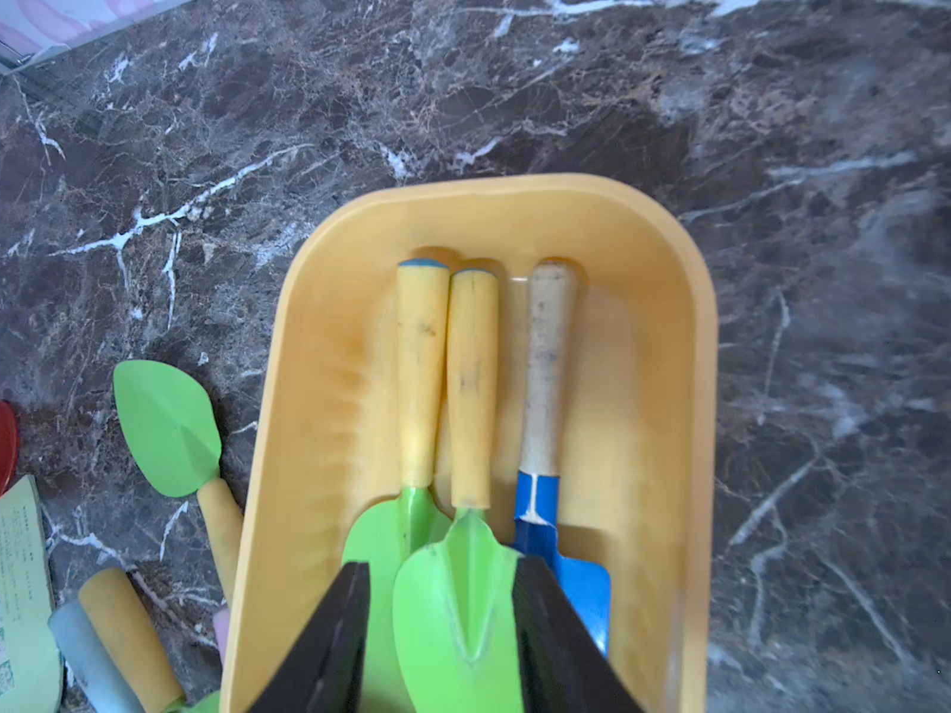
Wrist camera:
If a marble started at the yellow box located at <638, 447> and rolled straight toward the left edge of the photo, would it cross the photo's centre line?
a) yes
b) no
-> a)
In the camera's view, which direction should the gripper travel to get farther from the pale handle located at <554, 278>, left or right?
a) right
b) left
-> b)
Which way does the yellow box located at <638, 447> travel if it's shoved outward, away from the photo's middle, right or left?
a) right
b) left
-> a)
